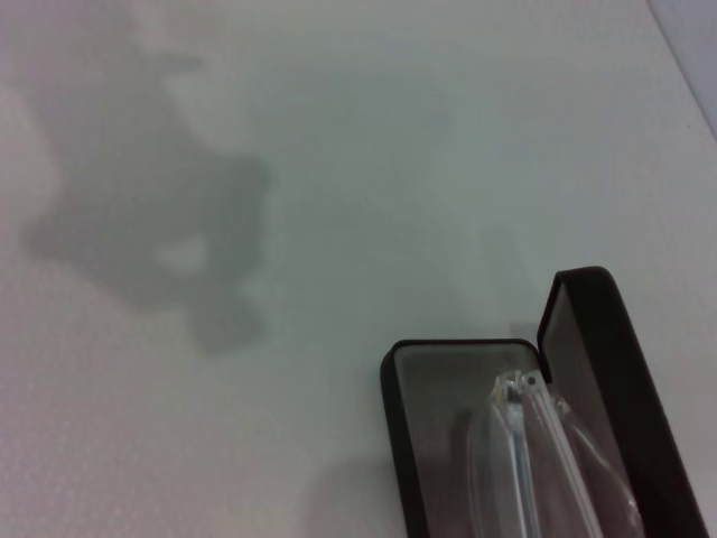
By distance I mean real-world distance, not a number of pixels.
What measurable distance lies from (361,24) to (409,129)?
0.259 feet

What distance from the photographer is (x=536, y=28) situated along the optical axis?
45.5 cm

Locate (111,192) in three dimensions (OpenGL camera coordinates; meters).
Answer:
(-0.104, 0.032, -0.279)

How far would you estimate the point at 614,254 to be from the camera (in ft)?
1.20

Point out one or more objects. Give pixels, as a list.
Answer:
- clear glasses [528,458]
- grey-lined black glasses case [406,438]

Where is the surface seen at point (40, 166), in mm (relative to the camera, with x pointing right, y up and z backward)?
(-131, 42, -275)

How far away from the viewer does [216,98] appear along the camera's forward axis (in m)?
0.33

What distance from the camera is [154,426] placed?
9.31 inches

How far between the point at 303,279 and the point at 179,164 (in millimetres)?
75

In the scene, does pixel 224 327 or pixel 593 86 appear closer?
pixel 224 327

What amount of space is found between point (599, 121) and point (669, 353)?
0.16 metres

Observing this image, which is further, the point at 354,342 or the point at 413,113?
the point at 413,113

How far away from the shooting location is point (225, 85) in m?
0.33

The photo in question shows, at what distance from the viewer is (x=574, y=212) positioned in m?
0.37

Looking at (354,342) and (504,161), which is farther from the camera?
(504,161)

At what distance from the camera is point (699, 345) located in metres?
0.36

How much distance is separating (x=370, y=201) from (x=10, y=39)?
0.18m

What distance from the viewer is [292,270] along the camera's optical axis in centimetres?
28.9
